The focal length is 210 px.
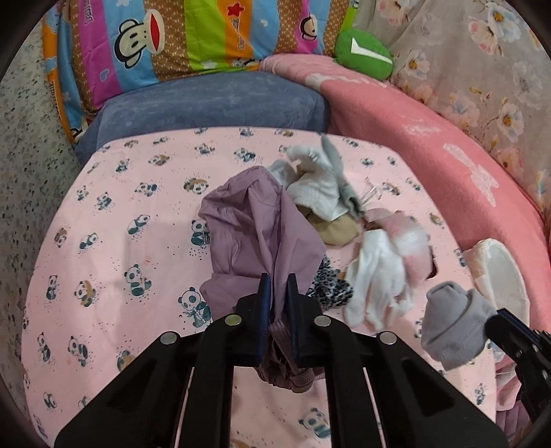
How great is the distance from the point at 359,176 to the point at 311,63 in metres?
0.744

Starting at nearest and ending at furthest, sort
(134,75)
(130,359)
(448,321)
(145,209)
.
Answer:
1. (448,321)
2. (130,359)
3. (145,209)
4. (134,75)

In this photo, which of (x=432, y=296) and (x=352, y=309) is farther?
(x=352, y=309)

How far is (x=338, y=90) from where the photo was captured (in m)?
0.562

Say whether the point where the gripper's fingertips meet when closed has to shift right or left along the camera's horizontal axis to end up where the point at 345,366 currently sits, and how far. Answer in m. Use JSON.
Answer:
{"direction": "right", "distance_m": 0.020}

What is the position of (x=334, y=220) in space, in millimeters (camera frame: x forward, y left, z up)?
(219, -57, 6)

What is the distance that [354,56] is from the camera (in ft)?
2.667

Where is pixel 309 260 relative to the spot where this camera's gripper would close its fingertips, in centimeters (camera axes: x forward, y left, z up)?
(2.8, -2.2, 0.9)

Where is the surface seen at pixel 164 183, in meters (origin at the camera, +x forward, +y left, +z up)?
(0.258, 0.161, 0.059)

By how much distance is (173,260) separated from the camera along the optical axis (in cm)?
19.4

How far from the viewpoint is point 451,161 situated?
0.375 metres

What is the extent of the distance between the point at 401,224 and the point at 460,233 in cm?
35.5

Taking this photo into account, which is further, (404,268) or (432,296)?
(404,268)

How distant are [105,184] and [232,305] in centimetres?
28.6

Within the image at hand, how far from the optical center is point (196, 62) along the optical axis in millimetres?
581

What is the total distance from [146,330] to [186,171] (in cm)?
21.8

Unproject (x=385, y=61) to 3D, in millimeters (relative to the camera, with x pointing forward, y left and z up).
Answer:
(805, -587, 917)

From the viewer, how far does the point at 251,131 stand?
0.364 meters

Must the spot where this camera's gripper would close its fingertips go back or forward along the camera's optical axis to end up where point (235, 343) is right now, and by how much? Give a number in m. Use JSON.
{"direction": "back", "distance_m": 0.063}

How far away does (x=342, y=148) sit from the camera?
374 mm

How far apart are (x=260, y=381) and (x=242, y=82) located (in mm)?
813

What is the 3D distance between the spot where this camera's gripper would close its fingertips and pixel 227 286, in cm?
5.4

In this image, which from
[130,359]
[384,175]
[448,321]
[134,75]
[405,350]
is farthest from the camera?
[134,75]

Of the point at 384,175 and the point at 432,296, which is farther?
the point at 384,175

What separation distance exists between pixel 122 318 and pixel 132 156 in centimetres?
27.8

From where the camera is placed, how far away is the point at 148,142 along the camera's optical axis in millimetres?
321

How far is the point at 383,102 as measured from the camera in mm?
535
